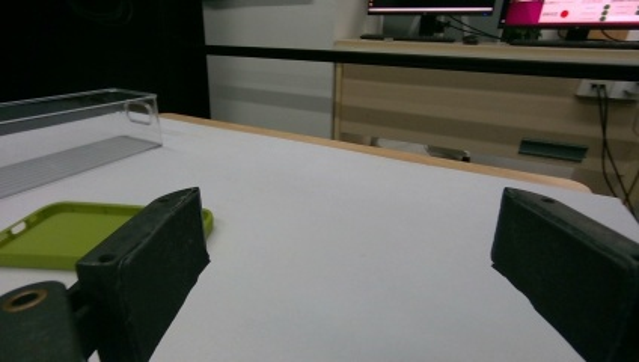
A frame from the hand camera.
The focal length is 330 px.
> Which is further off, the case @ 61,233 or the point at 440,65?
point at 440,65
> Quick one: depth of the point at 109,219? Give it in feet. Digits only.
0.9
> If I'm looking through this camera, how far away is the point at 308,74? Give it in feet. Digits only.
5.1
> From where this photo was taken, how far away is the point at 476,139? Give it in feet. Digits only.
4.6
> Camera distance of the point at 234,36? Give it in feet. Digits only.
5.4
> Please tell me the depth of the point at 253,59 as seen from the camera. Give it in feet. Digits only.
5.4
> What is the depth value of the point at 443,142? Give it in feet. Digits only.
4.8
